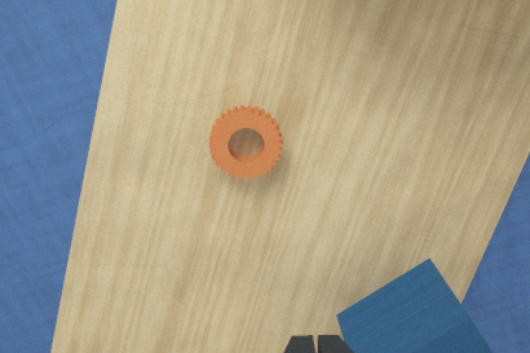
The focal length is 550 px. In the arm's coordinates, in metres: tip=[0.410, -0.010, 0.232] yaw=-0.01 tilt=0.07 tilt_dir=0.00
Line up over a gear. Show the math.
Gear: pixel (252, 160)
Going straight down, the gripper lands at: (267, 140)
Offset right in the image ≈ -0.006 m
Offset up in the image ≈ -0.009 m
Image right, in the arm's axes = (cos(yaw), sin(yaw)) = (cos(-0.01), sin(-0.01)) = (1.000, -0.010)
Image up, in the arm's axes = (-sin(yaw), cos(yaw)) = (0.010, 1.000)
Move = offset right × image right + offset up × image up = -0.006 × (1.000, -0.010) + (-0.009) × (0.010, 1.000) = (-0.006, -0.009) m
Target = tip + move = (0.410, -0.010) + (-0.006, -0.009) = (0.404, -0.019) m
Length of the move = √((-0.006)² + (-0.009)²) = 0.011 m
Already lined up (within 0.02 m)? 0.011 < 0.02, so yes
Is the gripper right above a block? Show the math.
Block: pixel (418, 339)
Going straight down, the gripper lands at: (267, 140)
Offset right in the image ≈ 0.064 m
Offset up in the image ≈ -0.081 m
Image right, in the arm's axes = (cos(yaw), sin(yaw)) = (cos(-0.01), sin(-0.01)) = (1.000, -0.010)
Image up, in the arm's axes = (-sin(yaw), cos(yaw)) = (0.010, 1.000)
Move = offset right × image right + offset up × image up = 0.064 × (1.000, -0.010) + (-0.081) × (0.010, 1.000) = (0.063, -0.082) m
Target = tip + move = (0.410, -0.010) + (0.063, -0.082) = (0.473, -0.092) m
Length of the move = √(0.063² + (-0.082)²) = 0.103 m
Lined up (within 0.02 m)? 0.103 ≥ 0.02, so no
